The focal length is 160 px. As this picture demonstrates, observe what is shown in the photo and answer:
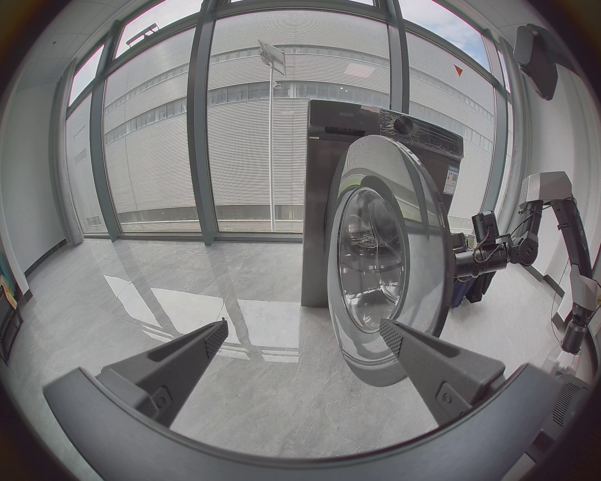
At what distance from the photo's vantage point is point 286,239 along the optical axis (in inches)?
53.27

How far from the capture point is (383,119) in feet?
1.250

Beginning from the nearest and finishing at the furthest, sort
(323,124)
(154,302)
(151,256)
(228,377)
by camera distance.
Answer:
(323,124) → (228,377) → (154,302) → (151,256)

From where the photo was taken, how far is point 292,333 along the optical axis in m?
0.635

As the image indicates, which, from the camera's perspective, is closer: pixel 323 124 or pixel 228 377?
pixel 323 124

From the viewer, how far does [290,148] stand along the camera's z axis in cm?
108.9

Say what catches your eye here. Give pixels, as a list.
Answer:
- grey floor [249,401]

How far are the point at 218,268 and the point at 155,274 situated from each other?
0.483 metres

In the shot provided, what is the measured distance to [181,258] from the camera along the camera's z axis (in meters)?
1.097

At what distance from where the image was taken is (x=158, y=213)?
50.63 inches

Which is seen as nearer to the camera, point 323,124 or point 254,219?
point 323,124

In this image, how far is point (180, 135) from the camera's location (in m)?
0.978

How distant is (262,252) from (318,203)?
0.801m

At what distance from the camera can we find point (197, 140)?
0.933 meters

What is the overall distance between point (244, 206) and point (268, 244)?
0.367m

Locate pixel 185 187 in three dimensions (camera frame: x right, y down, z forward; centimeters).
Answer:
(-97.8, -45.3, 117.9)

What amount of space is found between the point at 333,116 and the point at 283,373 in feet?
2.770

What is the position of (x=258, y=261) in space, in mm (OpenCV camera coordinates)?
(-289, 146, 1106)
